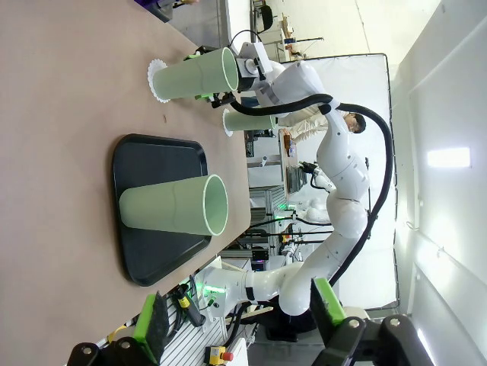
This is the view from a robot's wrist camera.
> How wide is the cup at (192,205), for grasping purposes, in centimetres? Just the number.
7.0
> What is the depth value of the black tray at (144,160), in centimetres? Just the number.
48.7
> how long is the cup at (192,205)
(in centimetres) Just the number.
17.0
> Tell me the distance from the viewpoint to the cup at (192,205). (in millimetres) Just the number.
353
